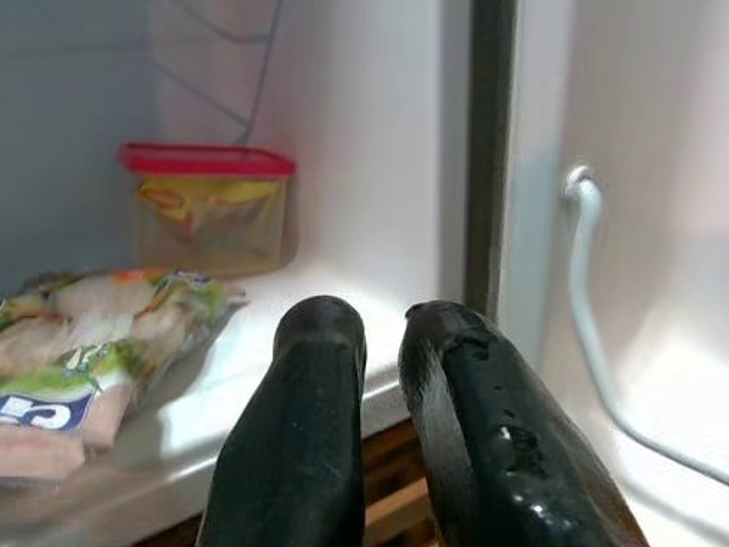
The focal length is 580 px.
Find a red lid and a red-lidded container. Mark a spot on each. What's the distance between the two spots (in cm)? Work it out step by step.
Red lid: at (144, 158), depth ≈ 35.5 cm
Red-lidded container: at (211, 211), depth ≈ 35.8 cm
Difference across the image ≈ 5.2 cm
Depth difference = 35.8 - 35.5 = 0.3 cm
Straight-line distance = √(difference across the image² + depth difference²) = √(5.2² + 0.3²) = 5.2 cm
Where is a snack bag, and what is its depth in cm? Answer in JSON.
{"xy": [19, 384], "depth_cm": 23.0}
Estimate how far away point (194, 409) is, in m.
0.238
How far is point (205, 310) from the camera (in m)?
0.296
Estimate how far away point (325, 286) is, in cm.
30.8
